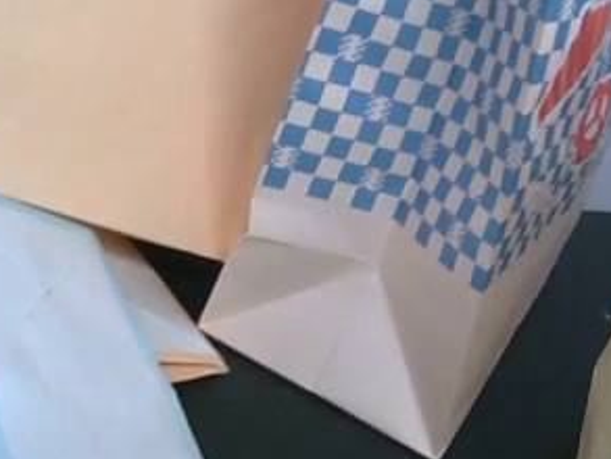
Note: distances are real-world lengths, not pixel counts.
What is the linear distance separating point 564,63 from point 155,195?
200 millimetres

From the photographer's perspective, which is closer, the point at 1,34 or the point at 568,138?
the point at 1,34

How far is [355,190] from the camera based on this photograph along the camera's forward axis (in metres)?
0.41

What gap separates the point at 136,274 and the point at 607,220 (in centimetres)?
47.0

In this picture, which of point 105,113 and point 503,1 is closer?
point 503,1

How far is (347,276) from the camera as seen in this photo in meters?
0.43

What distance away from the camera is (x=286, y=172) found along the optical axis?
1.308ft

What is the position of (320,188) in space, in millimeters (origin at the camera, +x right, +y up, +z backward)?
(8, 19, -407)

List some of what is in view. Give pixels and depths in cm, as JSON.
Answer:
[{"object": "blue-checked bag", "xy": [474, 103], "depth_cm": 36.9}, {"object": "white flat bag", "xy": [78, 418], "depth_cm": 30.2}]

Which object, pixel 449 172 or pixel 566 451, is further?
pixel 566 451

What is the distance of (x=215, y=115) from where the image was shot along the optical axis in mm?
420

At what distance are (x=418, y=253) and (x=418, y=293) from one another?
19 mm

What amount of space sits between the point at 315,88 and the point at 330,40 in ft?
0.07

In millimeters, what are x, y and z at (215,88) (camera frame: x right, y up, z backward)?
(-44, 68, -416)

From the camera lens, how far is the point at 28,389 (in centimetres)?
29.5

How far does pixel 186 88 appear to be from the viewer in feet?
1.34

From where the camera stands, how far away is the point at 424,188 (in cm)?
39.9

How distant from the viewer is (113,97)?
389 millimetres
